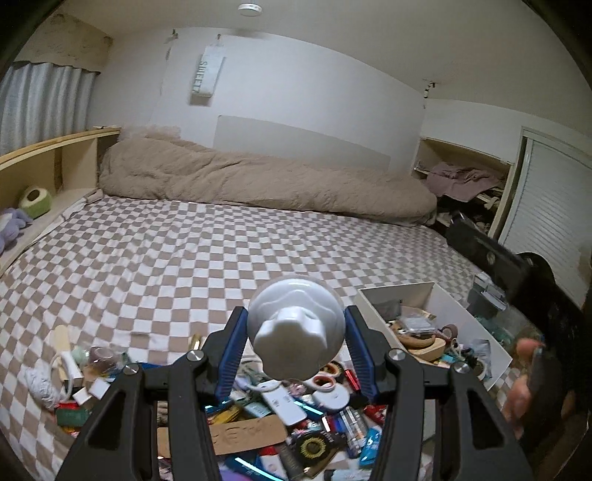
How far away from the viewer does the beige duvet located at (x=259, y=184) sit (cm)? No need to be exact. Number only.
100
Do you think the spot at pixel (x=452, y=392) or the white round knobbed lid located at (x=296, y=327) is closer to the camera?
spot at pixel (x=452, y=392)
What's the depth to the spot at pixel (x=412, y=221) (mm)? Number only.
1224
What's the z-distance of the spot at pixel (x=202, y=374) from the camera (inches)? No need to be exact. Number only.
3
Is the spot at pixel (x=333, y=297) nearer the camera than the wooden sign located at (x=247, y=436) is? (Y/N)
Y
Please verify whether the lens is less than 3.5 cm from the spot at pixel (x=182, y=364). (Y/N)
N
